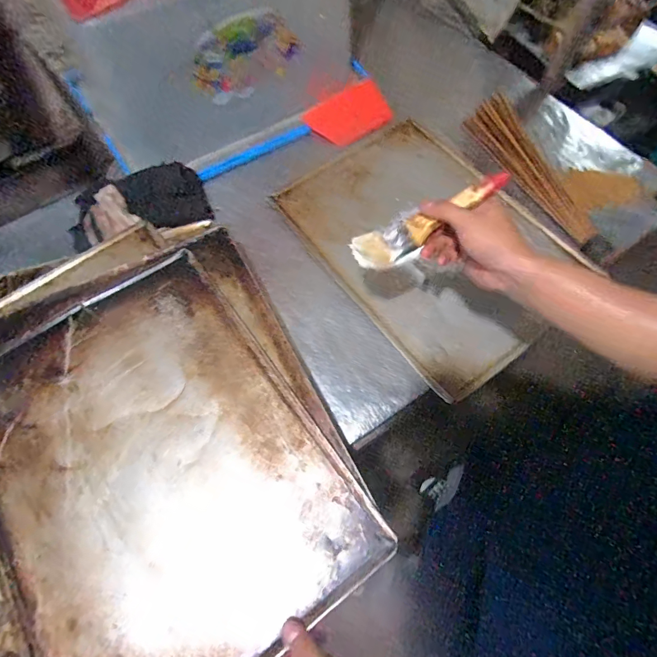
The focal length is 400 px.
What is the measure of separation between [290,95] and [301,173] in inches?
5.97

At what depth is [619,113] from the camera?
103.3 centimetres

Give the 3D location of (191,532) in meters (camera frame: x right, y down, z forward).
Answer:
(-0.142, 0.211, 0.415)

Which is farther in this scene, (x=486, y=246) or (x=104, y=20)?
(x=104, y=20)

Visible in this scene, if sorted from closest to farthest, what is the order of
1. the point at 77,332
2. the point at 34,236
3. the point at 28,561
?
the point at 28,561, the point at 77,332, the point at 34,236

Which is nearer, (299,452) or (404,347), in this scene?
(299,452)

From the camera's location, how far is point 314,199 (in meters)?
0.683

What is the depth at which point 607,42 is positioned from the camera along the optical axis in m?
0.853

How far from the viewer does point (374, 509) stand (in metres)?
0.417

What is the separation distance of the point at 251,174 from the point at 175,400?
0.430 metres

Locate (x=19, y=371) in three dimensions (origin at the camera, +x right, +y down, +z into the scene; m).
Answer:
(-0.367, 0.051, 0.477)

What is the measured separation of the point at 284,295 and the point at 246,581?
363mm

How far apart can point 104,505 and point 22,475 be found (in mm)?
95

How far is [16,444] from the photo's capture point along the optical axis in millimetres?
437

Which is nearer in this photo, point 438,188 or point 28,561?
point 28,561

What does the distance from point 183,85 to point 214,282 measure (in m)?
0.334

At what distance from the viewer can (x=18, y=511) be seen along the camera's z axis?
0.410 metres

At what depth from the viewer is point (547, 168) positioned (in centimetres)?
69.0

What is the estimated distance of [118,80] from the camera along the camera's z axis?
0.582m

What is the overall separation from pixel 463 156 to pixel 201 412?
24.17 inches

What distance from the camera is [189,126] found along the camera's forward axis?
2.207 ft

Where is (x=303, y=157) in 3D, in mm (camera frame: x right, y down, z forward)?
(-45, -304, 716)

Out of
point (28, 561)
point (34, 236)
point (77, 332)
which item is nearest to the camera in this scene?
point (28, 561)
